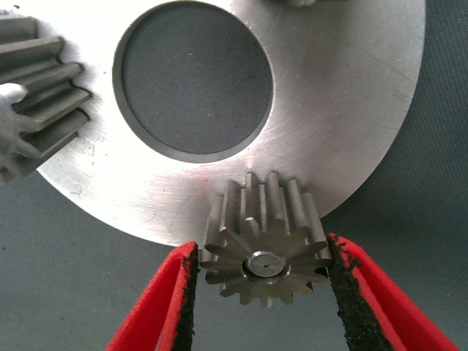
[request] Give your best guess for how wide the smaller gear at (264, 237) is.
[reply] Looks like 39 mm.
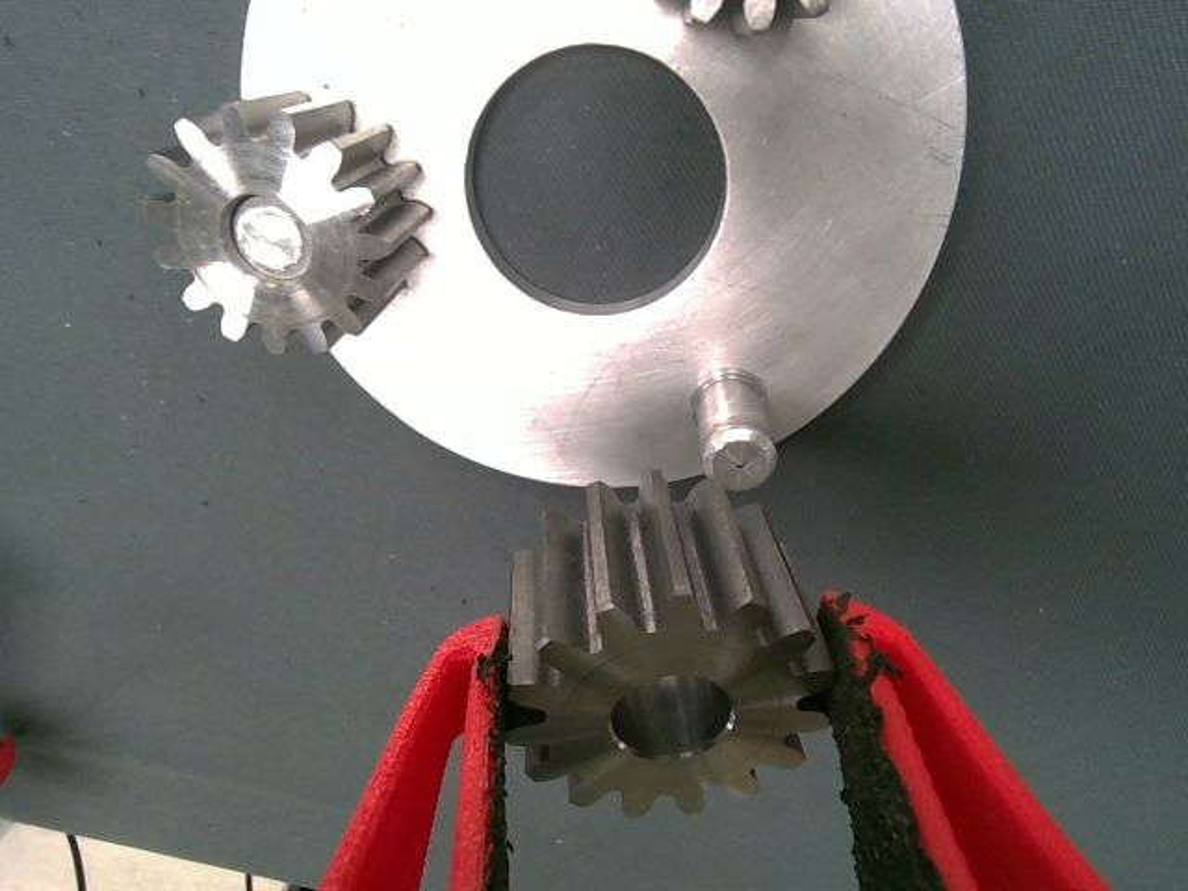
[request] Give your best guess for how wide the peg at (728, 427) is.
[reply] Looks like 14 mm.
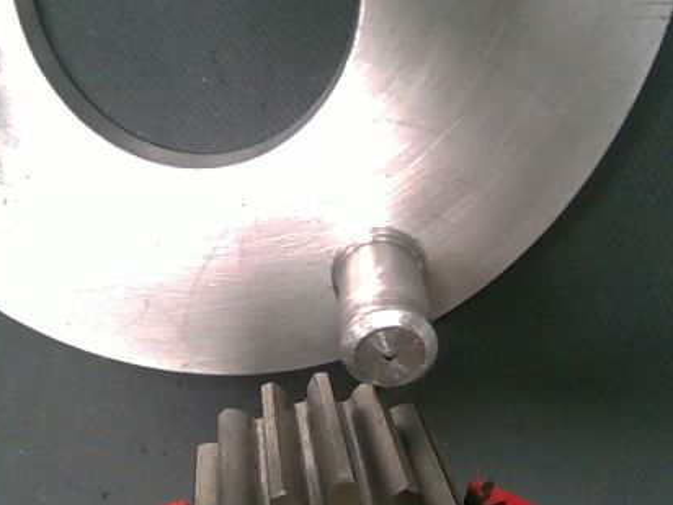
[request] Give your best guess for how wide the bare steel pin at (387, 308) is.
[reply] Looks like 14 mm.
